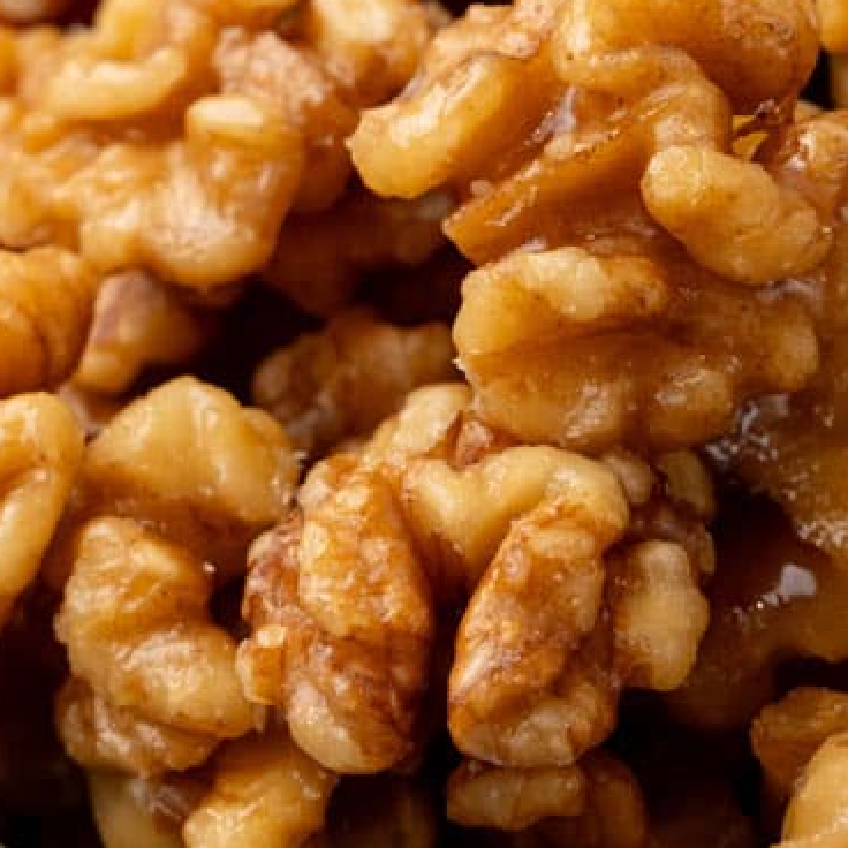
<question>Give your best guess for how wide the candied walnut near [641, 197] is. Tell me briefly.</question>
<answer>About 1.1 inches.</answer>
<question>Give me the range from the camera to the candied walnut near [641, 197]. Tell me briefly.</question>
<answer>Maybe 13.4 inches.</answer>
